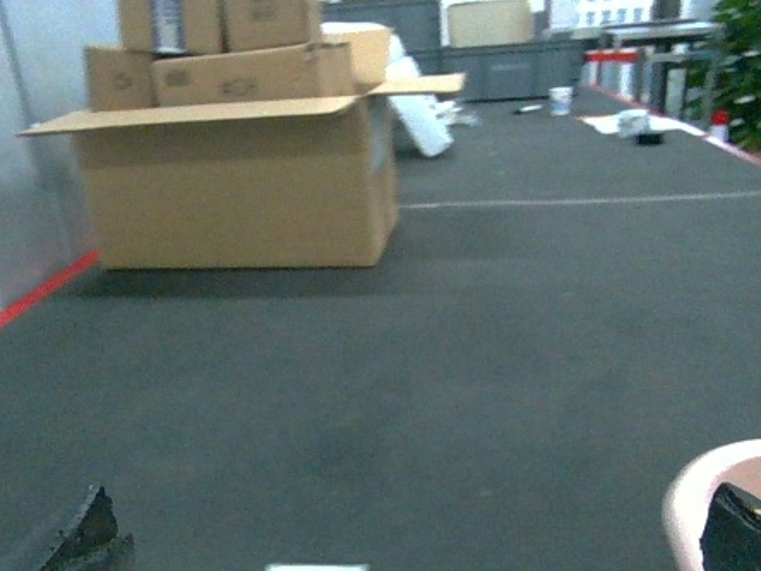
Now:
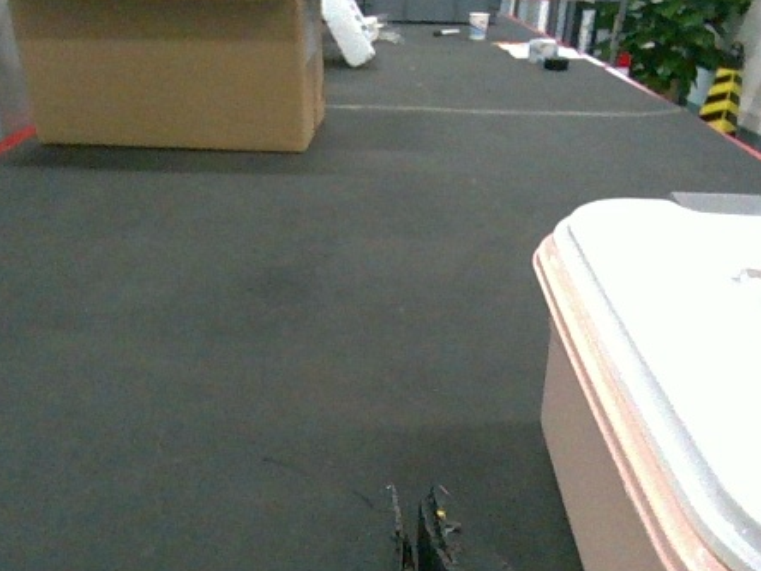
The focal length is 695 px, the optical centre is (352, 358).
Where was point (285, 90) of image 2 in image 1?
[352, 203]
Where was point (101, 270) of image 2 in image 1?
[142, 435]
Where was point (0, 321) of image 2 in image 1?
[21, 514]
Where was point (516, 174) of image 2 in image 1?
[617, 282]
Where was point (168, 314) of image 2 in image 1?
[207, 503]
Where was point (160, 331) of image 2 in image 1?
[195, 530]
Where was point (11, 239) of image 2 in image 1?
[54, 394]
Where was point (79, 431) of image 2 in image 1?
out of view
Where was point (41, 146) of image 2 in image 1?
[105, 272]
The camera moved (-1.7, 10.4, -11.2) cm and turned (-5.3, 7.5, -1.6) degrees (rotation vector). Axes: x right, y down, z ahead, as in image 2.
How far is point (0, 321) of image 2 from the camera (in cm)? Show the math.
In image 1: (21, 514)
Lens distortion: small
Without the rotation = (21, 514) rotated by (5.3, -7.5, 1.6) degrees = (-96, 446)
Parallax in y = 446 - 321 = 125 px
Pixels from centre = 446 - 358 = 88 px
Depth = (focal length * move down - pixels from centre * move ahead) / parallax = (695 * 10.4 - 88 * (-11.2)) / 125 = (7228 - (-985.6)) / 125 = 8213.6 / 125 = 65.7 cm
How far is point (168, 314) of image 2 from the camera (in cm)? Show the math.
In image 1: (207, 503)
Lens distortion: small
Without the rotation = (207, 503) rotated by (5.3, -7.5, 1.6) degrees = (108, 436)
Parallax in y = 436 - 314 = 122 px
Pixels from centre = 436 - 358 = 78 px
Depth = (focal length * move down - pixels from centre * move ahead) / parallax = (695 * 10.4 - 78 * (-11.2)) / 122 = (7228 - (-873.6)) / 122 = 8101.6 / 122 = 66.4 cm
